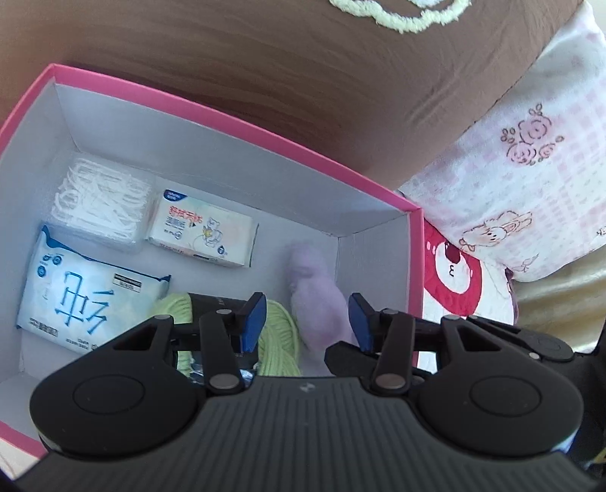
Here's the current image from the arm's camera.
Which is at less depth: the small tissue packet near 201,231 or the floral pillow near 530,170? The small tissue packet.
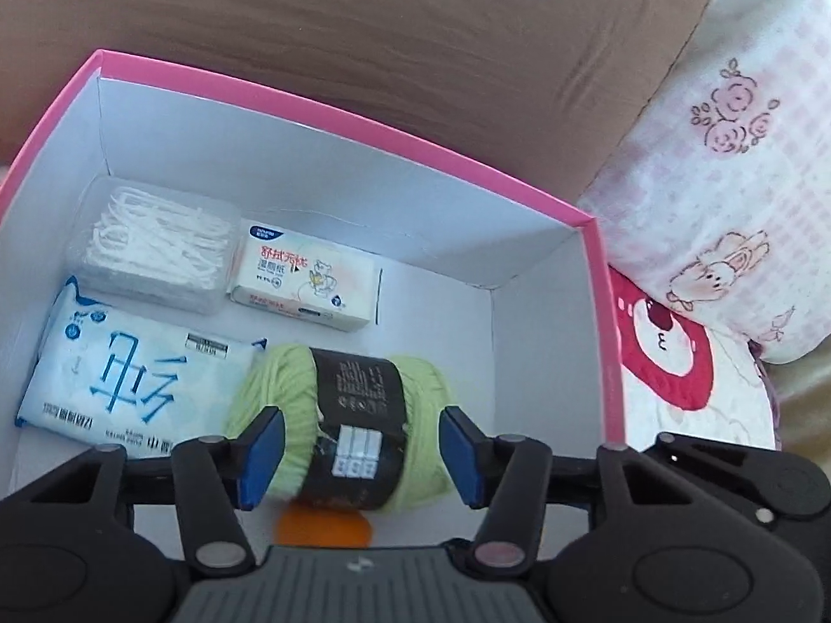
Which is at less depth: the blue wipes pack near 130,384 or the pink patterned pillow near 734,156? The blue wipes pack.
